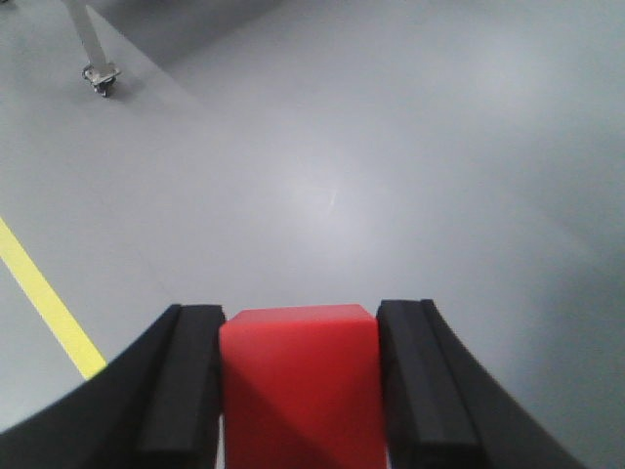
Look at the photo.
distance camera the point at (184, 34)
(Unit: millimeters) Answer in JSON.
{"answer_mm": 1697}
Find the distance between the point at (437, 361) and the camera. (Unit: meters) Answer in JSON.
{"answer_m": 0.096}
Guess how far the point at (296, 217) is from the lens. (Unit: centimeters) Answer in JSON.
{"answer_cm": 130.3}
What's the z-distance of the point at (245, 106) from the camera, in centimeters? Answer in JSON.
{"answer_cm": 151.8}
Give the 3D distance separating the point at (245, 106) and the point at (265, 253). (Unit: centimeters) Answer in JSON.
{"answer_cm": 52.4}
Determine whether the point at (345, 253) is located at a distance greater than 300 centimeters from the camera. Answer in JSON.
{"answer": false}
